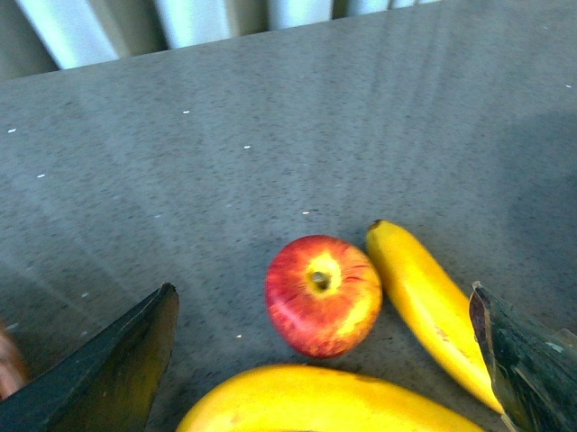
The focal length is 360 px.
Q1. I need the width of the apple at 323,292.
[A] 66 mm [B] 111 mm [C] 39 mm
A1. [A]

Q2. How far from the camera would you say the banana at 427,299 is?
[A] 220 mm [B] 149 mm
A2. [A]

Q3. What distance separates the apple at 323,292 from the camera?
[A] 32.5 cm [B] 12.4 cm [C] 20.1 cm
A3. [C]

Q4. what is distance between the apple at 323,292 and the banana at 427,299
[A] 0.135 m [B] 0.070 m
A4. [B]

